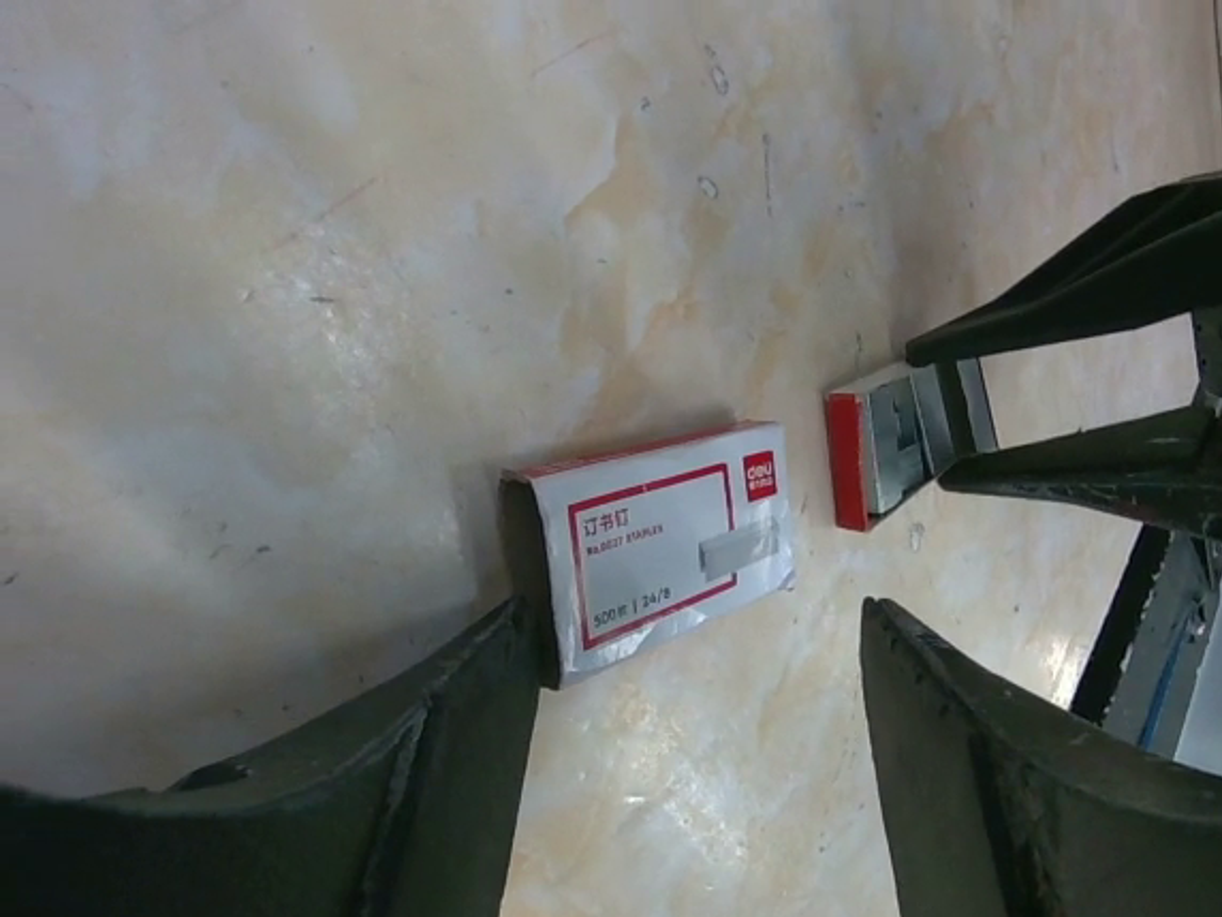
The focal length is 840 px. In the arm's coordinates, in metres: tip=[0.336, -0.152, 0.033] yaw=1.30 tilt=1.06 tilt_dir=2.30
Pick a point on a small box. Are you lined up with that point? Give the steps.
Small box: pixel (637, 544)
Where the gripper would land if it went straight down: (653, 613)
Error right in the image ≈ -0.004 m
Error up in the image ≈ 0.013 m
Image right, in the arm's axes = (cos(yaw), sin(yaw)) = (cos(1.30), sin(1.30)) = (0.267, 0.964)
Image up, in the arm's axes = (-sin(yaw), cos(yaw)) = (-0.964, 0.267)
Move = error right · image right + error up · image up = -0.004 · (0.267, 0.964) + 0.013 · (-0.964, 0.267) = (-0.014, 0.000) m
Goal = tip + move = (0.336, -0.152) + (-0.014, 0.000) = (0.322, -0.152) m
Length of the move = √((-0.014)² + 0.000²) = 0.014 m
Lined up (within 0.02 m)? 0.014 < 0.02, so yes
